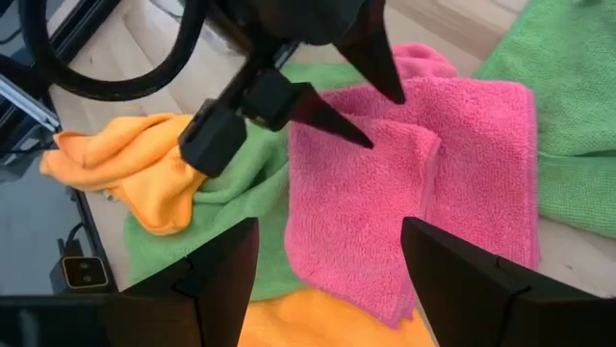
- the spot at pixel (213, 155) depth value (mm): 150
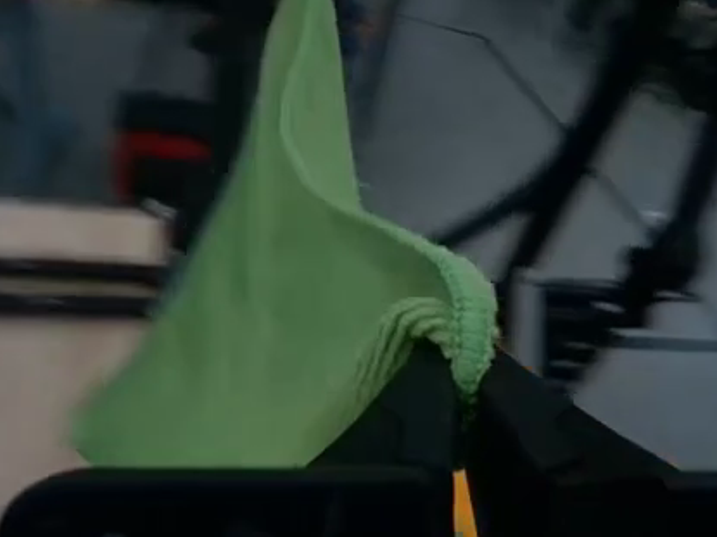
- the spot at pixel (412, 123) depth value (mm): 3090
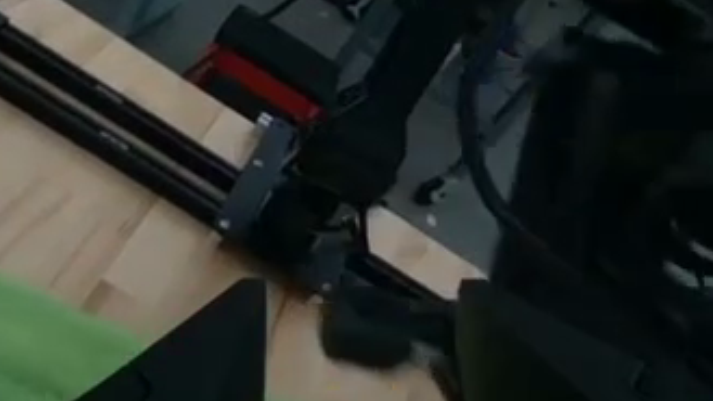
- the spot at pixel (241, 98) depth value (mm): 1955
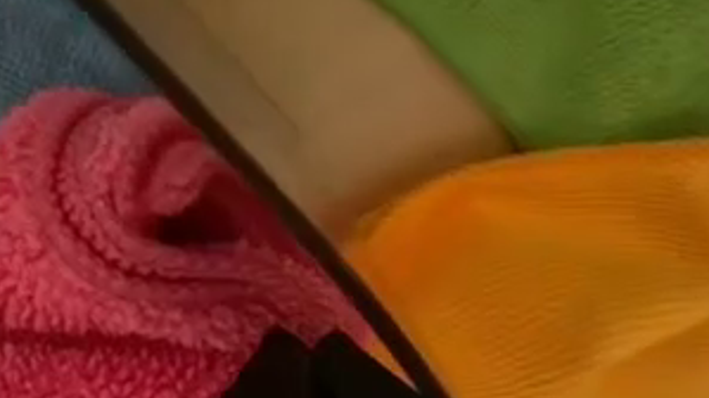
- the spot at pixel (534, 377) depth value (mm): 167
